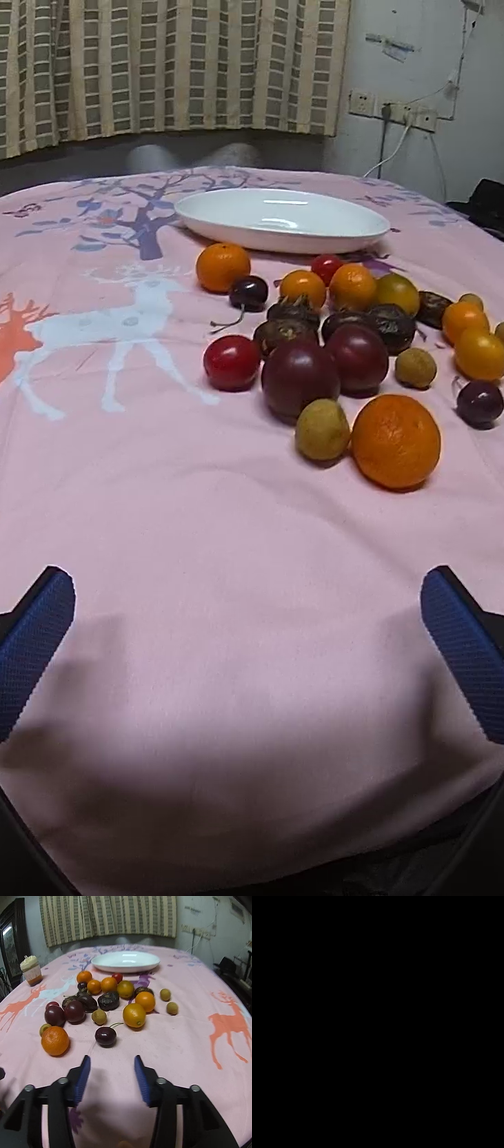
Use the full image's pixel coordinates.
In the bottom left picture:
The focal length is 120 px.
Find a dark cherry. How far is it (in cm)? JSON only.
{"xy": [105, 1036], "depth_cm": 15.8}
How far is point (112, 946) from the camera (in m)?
0.68
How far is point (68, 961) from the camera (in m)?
0.54
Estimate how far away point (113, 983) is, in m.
0.24
